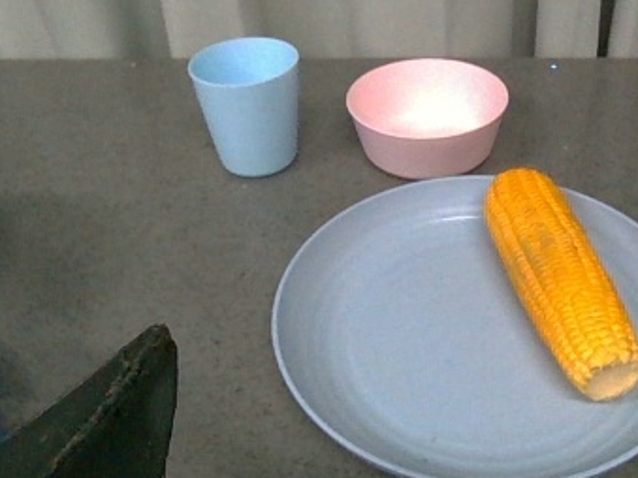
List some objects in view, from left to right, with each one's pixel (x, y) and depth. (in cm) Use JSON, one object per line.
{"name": "light blue cup", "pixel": [247, 89], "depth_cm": 49.9}
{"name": "pink bowl", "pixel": [416, 117], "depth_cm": 60.7}

